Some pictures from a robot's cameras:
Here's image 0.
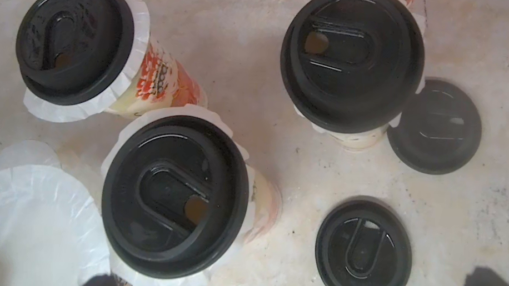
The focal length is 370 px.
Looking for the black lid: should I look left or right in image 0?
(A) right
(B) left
(A) right

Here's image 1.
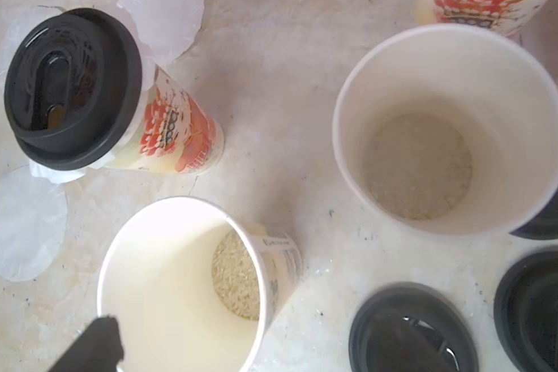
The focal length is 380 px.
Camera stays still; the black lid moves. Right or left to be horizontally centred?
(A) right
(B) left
(A) right

